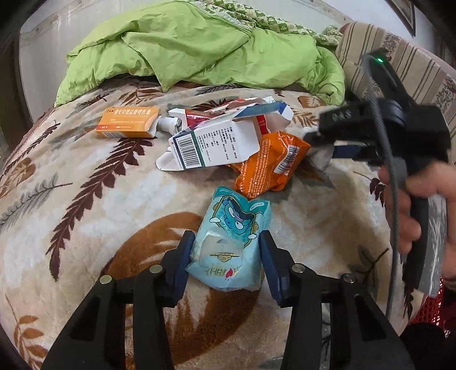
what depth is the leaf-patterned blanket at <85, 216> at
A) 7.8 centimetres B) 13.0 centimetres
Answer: B
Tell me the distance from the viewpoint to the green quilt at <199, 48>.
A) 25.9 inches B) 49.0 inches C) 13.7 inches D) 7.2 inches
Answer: C
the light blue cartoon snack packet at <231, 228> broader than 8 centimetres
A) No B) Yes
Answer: A
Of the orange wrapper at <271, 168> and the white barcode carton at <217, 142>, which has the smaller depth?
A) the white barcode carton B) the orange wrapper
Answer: A
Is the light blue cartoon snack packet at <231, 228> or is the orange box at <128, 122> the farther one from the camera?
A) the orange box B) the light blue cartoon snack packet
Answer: A
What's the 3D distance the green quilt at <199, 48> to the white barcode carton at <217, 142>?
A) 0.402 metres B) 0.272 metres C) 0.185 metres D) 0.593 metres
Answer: A
